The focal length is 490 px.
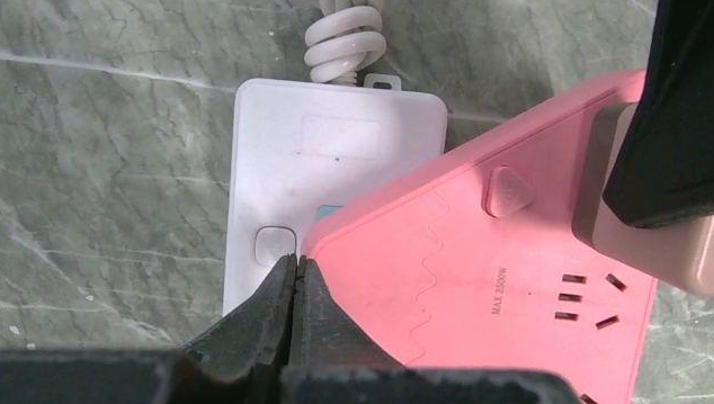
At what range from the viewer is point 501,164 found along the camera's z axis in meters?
0.15

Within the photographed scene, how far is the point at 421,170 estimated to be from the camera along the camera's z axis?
161 mm

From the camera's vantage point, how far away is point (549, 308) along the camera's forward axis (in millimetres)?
161

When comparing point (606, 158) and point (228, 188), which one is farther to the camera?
point (228, 188)

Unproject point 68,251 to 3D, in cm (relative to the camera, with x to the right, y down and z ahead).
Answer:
(-12.5, 2.1, 20.0)

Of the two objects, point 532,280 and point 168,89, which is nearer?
point 532,280

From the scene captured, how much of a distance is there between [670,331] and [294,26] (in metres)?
0.22

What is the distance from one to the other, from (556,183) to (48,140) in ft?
0.64

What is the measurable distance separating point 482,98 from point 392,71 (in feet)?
0.13

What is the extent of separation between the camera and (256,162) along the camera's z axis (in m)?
0.18

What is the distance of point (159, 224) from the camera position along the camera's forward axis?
204 mm

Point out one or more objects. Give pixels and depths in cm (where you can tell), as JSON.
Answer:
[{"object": "white power strip", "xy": [339, 150], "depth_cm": 17.8}, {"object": "coiled white cord", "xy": [339, 2]}]

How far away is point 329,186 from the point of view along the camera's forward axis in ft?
0.59

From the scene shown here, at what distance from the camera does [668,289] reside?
0.768ft

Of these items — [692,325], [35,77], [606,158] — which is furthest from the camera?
[692,325]

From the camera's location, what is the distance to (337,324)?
0.09 m

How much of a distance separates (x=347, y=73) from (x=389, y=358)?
0.430ft

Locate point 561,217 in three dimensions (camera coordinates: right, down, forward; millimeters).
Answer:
(62, 5, 154)
